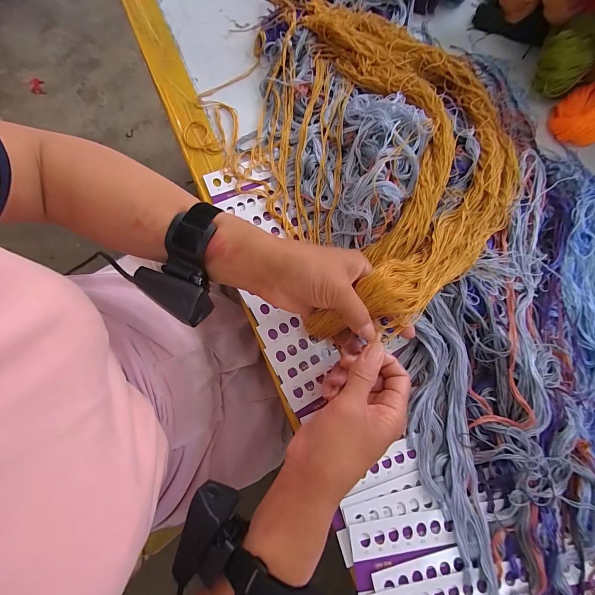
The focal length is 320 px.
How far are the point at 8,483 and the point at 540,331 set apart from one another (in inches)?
17.53

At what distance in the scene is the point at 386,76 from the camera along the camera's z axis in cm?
38.9

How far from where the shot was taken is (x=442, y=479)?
302mm

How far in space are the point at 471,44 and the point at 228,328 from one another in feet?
1.761

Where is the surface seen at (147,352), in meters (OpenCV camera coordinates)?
(-0.151, 0.055, 0.320)

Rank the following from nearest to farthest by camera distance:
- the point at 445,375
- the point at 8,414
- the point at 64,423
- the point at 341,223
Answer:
the point at 8,414, the point at 64,423, the point at 445,375, the point at 341,223

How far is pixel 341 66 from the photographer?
40.6 cm

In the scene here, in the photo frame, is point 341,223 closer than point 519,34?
Yes

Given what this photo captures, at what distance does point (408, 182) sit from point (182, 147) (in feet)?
0.923

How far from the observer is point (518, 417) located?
309 millimetres

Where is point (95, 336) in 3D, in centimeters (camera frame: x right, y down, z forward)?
(-14.1, 2.7, 22.3)

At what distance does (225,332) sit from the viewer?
42.7 cm

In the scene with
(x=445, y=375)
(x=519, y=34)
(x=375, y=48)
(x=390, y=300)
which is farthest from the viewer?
(x=519, y=34)

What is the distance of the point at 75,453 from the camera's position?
17.8 cm

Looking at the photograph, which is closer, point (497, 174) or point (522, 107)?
point (497, 174)

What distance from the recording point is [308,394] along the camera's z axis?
0.327 meters

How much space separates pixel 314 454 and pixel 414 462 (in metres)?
0.134

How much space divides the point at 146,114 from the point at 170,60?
960 millimetres

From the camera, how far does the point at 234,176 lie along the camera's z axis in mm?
391

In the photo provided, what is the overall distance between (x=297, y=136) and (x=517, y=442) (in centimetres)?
40.9

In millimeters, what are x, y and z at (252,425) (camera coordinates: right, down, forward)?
(-56, 162, 402)

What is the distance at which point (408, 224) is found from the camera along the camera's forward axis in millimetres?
328

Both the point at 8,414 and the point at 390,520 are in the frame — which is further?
the point at 390,520
